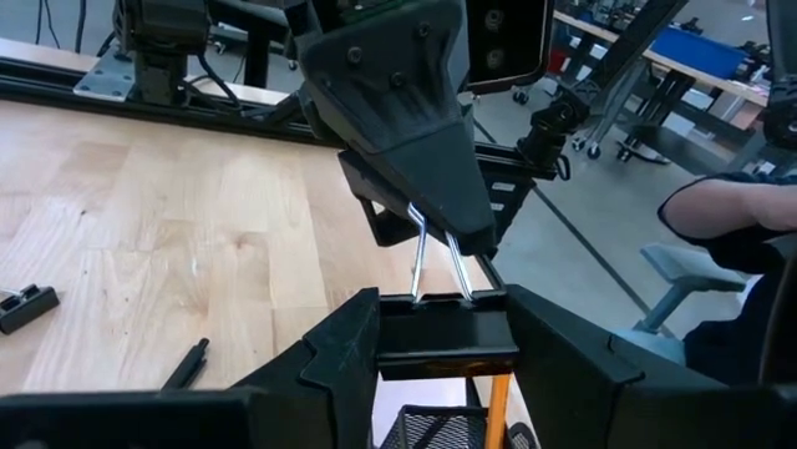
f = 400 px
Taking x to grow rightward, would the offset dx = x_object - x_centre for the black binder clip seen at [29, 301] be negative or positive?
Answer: Negative
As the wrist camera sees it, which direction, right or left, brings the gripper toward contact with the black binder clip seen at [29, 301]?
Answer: Left
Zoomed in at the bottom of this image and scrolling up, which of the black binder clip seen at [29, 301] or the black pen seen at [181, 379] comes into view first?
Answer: The black pen
